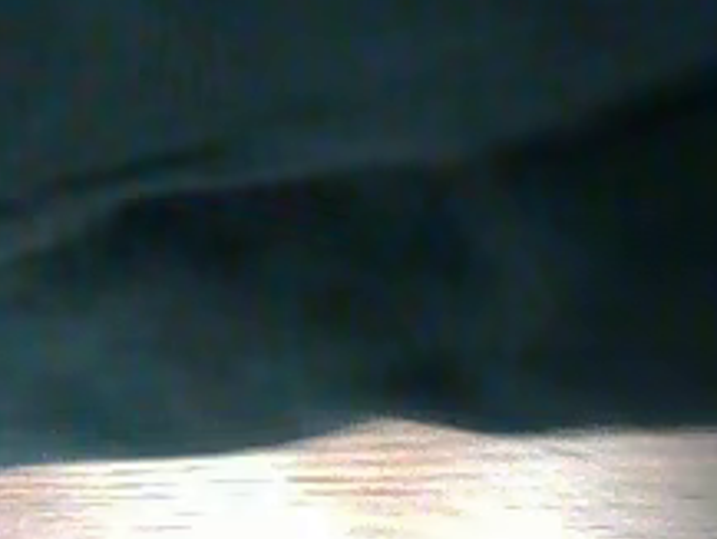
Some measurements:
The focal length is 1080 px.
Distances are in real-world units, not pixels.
The vector from pixel <679, 239> to pixel <80, 130> has a length of 0.056m.
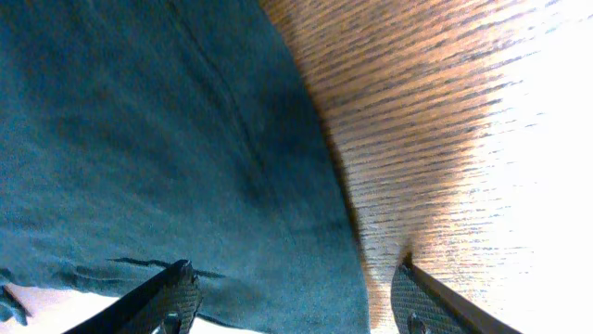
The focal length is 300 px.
The vector from pixel <557, 314> to pixel <403, 46> has a length of 0.086m.
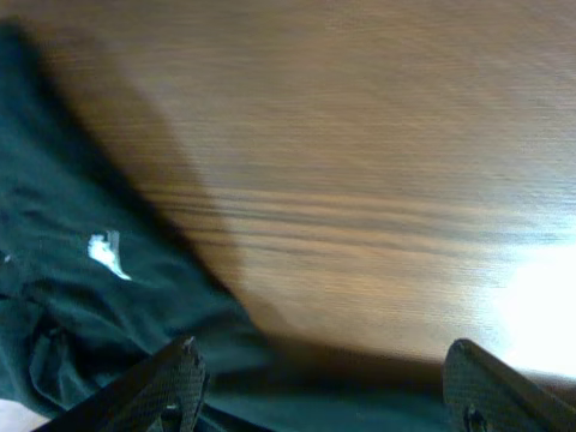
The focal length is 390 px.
The vector from pixel <315, 390> to pixel <329, 343> has a length of 0.041m.
